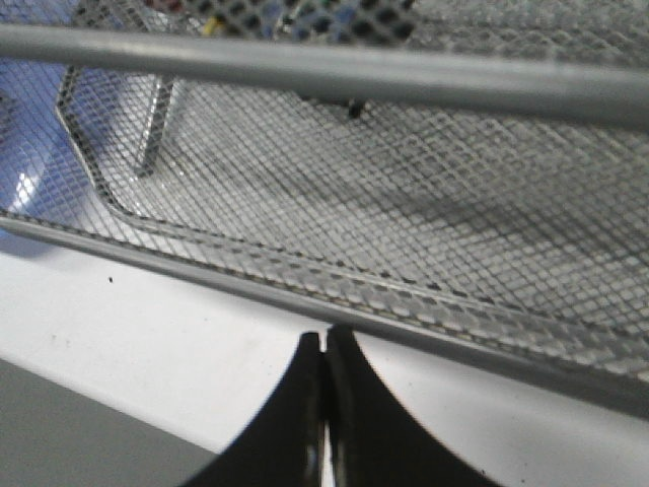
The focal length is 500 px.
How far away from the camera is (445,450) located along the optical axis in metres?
0.067

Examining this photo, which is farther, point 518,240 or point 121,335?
point 121,335

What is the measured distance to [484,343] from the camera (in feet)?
0.527

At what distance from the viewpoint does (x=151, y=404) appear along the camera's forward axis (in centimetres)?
24.8

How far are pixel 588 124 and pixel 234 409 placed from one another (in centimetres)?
21.0

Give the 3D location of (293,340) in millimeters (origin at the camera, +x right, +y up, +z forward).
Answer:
(-13, -50, 232)

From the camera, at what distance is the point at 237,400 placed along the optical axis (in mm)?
234

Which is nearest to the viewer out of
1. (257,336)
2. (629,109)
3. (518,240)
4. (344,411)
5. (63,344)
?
(629,109)

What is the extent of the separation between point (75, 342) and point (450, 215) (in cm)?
20.9

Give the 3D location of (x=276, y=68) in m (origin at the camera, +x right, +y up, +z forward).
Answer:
(-0.007, 0.024, 0.074)

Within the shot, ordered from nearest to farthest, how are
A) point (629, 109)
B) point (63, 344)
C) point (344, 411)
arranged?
point (629, 109) → point (344, 411) → point (63, 344)

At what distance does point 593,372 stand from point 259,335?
0.465 feet

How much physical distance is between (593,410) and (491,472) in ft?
0.146

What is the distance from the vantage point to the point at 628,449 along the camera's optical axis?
0.180 metres

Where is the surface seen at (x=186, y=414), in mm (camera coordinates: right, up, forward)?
(-65, -87, 240)

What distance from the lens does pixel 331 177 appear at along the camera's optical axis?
0.797 feet

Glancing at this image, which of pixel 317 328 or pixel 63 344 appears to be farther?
pixel 63 344

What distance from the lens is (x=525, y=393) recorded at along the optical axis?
19.5 centimetres

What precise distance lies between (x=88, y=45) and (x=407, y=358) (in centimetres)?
17.0

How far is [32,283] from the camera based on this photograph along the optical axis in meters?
0.295

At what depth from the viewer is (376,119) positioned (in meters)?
0.240

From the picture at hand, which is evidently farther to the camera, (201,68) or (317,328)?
(317,328)
